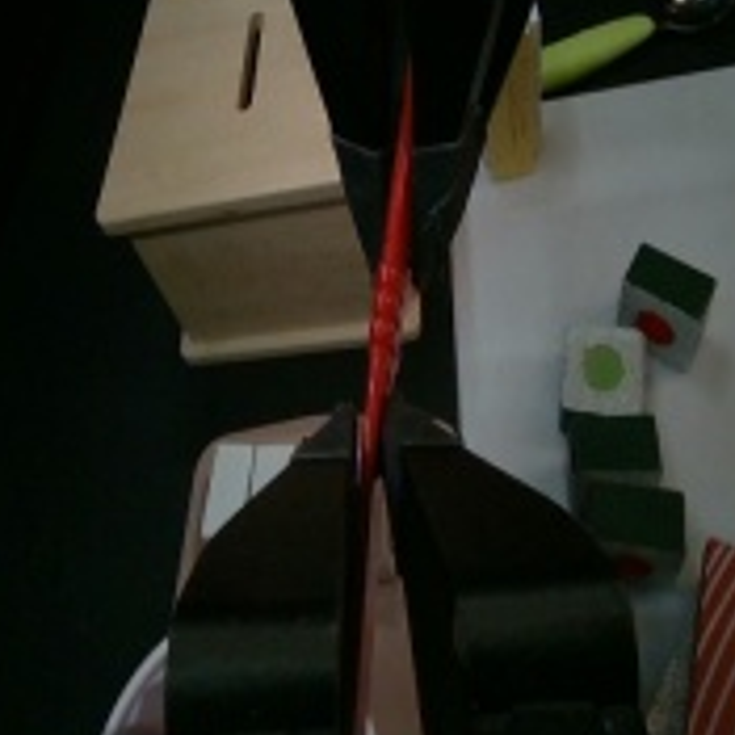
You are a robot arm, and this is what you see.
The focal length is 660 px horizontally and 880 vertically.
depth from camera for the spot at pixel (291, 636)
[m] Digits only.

0.072

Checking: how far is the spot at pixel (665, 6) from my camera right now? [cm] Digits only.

40.8

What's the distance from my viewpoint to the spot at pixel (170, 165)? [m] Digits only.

0.307

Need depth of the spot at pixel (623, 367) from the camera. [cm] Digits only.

30.1

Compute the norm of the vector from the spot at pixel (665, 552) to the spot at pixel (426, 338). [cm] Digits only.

14.6

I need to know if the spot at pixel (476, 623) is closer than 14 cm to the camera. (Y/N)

Y.

